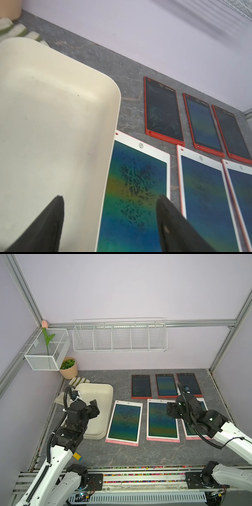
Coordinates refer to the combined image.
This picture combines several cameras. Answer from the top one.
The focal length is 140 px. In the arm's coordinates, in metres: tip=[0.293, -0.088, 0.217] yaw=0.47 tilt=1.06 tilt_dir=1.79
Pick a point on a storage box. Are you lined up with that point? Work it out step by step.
Storage box: at (13, 131)
Spot straight below the gripper: (63, 210)
Gap right in the picture: about -0.114 m
Gap up in the picture: about 0.125 m
Picture right, in the arm's axes = (cos(yaw), sin(yaw)) = (cos(0.47), sin(0.47)) = (0.892, 0.453)
Picture up, in the arm's axes = (-sin(yaw), cos(yaw)) = (-0.453, 0.892)
Move = gap right * picture right + gap up * picture up = -0.114 * (0.892, 0.453) + 0.125 * (-0.453, 0.892) = (-0.158, 0.060) m
New position = tip + move = (0.293, -0.088) + (-0.158, 0.060) = (0.135, -0.028) m
Distance to move = sqrt((-0.158)^2 + 0.060^2) = 0.169 m
Lined up (within 0.02 m)? 0.169 >= 0.02, so no
